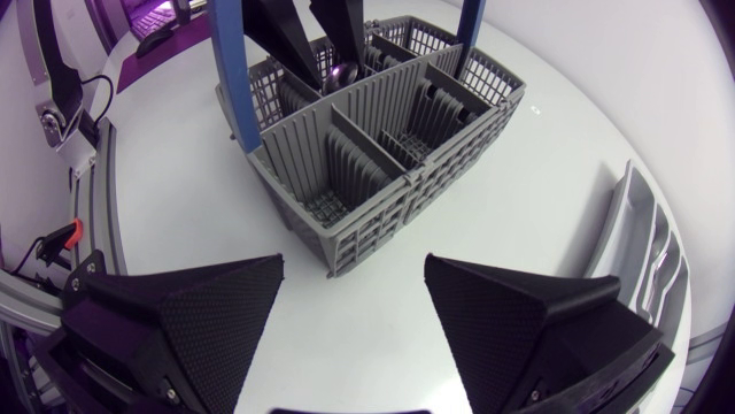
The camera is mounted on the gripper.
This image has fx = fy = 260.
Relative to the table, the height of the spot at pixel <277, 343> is 0 centimeters.
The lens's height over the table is 23 centimeters.
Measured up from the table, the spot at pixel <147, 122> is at 0 centimeters.
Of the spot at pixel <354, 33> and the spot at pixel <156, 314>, the spot at pixel <354, 33> is lower.
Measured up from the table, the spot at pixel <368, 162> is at 9 centimeters.
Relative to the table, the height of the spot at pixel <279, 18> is 17 centimeters.
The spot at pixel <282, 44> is 16 centimeters above the table.
